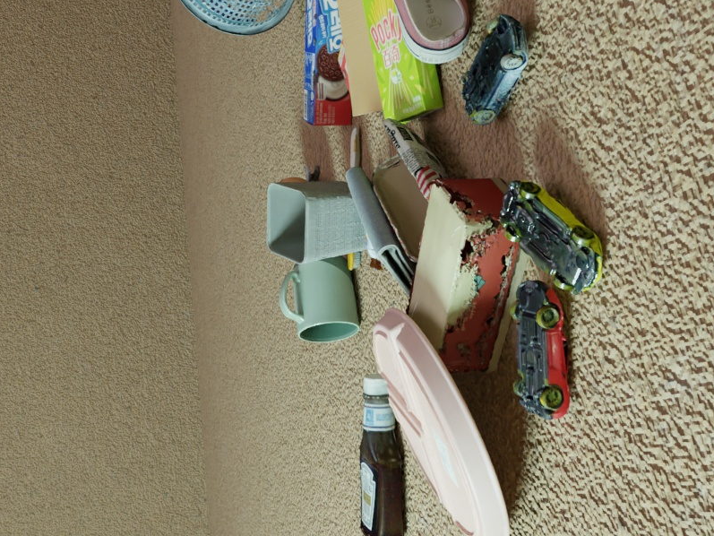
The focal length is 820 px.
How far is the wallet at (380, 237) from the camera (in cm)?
89.8
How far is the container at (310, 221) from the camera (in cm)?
103.3
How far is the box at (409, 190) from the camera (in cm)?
81.8
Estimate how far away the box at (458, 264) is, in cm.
72.4
